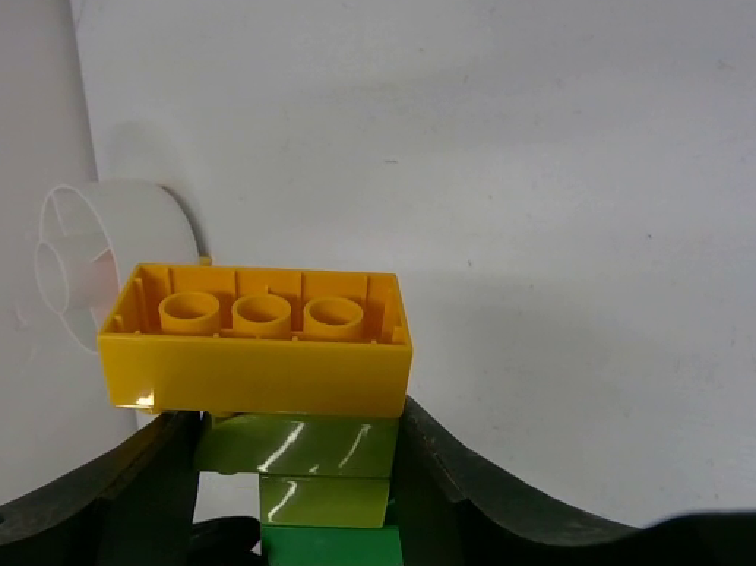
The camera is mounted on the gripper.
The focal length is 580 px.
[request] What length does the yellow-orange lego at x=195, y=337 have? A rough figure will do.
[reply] My estimate is 63 millimetres.
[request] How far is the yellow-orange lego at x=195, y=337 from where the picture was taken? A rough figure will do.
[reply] The yellow-orange lego at x=195, y=337 sits about 116 millimetres away.
